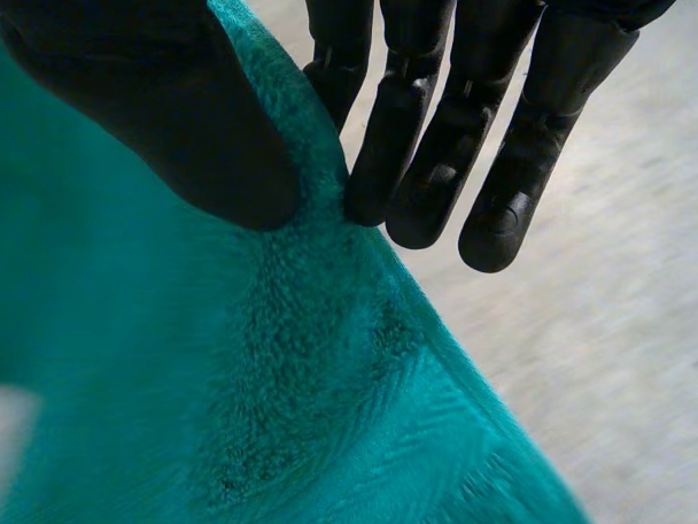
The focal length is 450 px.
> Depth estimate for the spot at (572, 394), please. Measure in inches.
About 22.4 in from the camera.
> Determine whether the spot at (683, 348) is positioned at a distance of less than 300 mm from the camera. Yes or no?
no
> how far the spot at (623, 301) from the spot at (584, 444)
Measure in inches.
roughly 7.7 in
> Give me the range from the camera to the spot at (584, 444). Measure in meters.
About 0.547 m.
